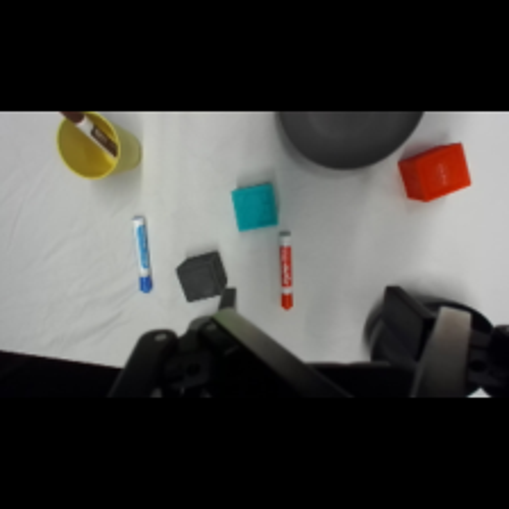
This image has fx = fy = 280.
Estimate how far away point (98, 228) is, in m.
0.449
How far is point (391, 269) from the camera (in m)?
0.434
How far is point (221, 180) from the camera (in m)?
0.415
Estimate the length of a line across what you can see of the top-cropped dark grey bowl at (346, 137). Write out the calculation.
Actual span: about 13.9 cm
Edges: (289, 140), (403, 140)
Span in pixels = 403 - 289 = 114 px
